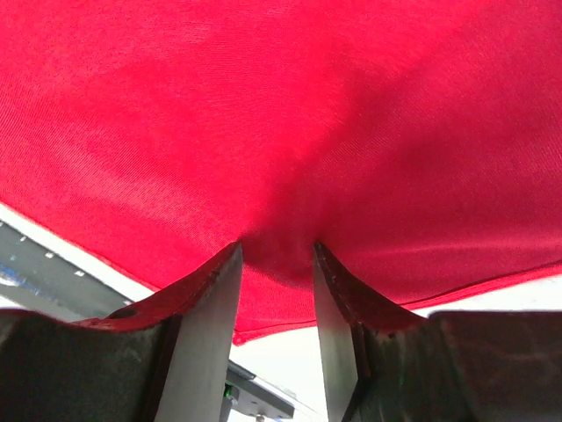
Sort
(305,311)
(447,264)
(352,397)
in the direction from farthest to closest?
(305,311) → (447,264) → (352,397)

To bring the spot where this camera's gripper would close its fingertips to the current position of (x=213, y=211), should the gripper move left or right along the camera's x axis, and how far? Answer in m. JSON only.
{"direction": "left", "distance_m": 0.026}

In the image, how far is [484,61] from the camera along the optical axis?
0.279 feet

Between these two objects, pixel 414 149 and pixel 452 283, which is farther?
pixel 452 283

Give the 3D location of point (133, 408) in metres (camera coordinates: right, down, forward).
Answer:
(-0.026, 0.034, 0.058)

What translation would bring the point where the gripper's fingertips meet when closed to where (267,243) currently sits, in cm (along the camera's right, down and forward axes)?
(-0.4, -0.3, 0.5)

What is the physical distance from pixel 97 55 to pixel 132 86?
13 millimetres

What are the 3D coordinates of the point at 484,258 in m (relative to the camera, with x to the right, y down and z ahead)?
(0.076, 0.019, 0.132)

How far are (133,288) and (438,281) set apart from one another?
0.591 feet

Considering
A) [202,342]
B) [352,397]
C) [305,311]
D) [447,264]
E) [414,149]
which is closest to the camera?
[352,397]

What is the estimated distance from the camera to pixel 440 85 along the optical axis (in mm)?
92

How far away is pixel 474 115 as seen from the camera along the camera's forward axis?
9.6 cm

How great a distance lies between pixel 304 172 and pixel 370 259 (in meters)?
0.050

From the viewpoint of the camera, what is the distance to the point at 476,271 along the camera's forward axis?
0.455 feet

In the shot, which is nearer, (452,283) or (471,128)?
(471,128)

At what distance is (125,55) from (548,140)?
0.127m

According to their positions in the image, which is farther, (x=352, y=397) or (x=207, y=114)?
(x=207, y=114)

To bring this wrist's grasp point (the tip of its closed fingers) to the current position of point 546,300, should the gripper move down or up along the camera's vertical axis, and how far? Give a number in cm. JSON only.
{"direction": "down", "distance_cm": 2.0}

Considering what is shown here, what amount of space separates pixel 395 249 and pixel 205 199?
8.0cm

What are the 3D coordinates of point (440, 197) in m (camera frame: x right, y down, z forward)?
(0.052, -0.004, 0.117)

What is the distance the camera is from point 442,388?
33 mm

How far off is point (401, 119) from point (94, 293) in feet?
0.761

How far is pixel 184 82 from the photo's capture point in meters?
0.111

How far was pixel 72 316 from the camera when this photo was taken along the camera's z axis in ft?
0.899

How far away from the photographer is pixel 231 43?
98mm

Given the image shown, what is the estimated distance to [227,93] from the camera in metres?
0.110

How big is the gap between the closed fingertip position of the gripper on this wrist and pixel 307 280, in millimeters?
29
